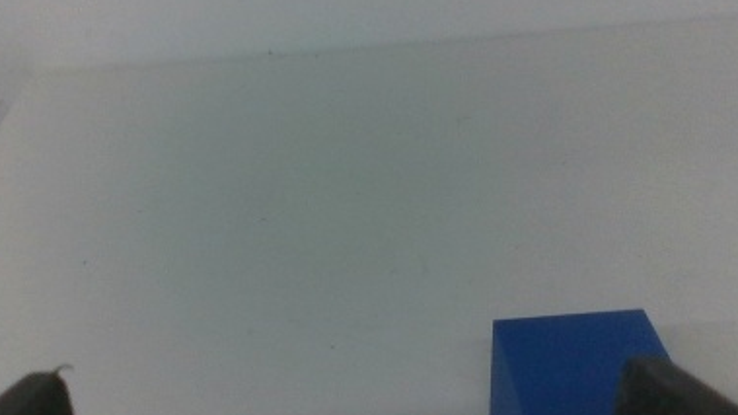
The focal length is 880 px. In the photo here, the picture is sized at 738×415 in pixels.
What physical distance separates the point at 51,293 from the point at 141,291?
1.70 inches

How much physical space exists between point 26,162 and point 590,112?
0.34 metres

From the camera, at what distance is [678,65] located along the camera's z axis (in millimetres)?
568

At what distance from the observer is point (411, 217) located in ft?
1.46

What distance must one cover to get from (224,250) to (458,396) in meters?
0.15

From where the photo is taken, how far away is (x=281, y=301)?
0.40 metres

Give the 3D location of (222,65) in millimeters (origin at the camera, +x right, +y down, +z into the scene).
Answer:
(-103, -100, 616)

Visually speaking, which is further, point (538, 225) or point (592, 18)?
point (592, 18)

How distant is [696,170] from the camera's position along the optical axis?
0.47 meters

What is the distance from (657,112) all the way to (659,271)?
15.4cm

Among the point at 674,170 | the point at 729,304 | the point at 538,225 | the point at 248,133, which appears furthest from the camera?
the point at 248,133

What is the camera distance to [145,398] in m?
0.35

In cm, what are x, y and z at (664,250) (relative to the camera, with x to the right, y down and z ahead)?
(13.4, 2.0, 40.9)

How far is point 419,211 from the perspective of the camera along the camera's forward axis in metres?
0.45

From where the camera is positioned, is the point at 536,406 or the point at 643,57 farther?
the point at 643,57

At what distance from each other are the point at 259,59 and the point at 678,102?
0.907ft

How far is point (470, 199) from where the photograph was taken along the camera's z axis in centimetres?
45.5

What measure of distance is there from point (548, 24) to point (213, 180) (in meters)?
0.28

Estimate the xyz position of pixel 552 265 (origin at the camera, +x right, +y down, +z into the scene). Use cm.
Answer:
(8.3, 2.7, 40.5)

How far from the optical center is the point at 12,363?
14.54 inches

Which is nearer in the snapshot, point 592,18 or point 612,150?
point 612,150

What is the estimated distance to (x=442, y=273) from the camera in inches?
15.95

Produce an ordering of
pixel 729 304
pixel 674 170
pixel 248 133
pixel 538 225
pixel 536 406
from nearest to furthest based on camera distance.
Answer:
1. pixel 536 406
2. pixel 729 304
3. pixel 538 225
4. pixel 674 170
5. pixel 248 133
